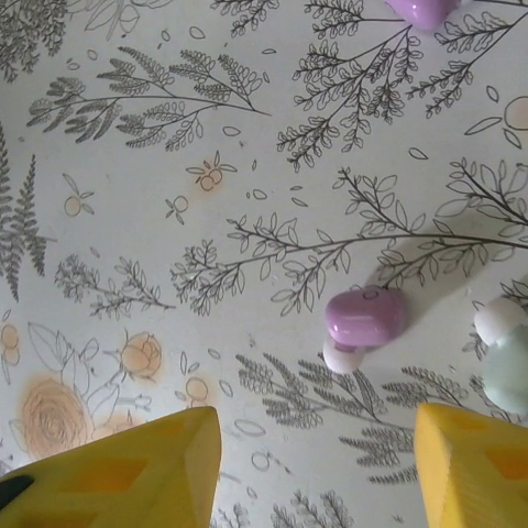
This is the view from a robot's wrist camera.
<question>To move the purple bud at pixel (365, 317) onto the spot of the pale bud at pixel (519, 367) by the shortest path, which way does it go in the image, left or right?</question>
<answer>right</answer>
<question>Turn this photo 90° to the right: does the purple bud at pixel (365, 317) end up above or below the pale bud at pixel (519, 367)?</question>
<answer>above</answer>
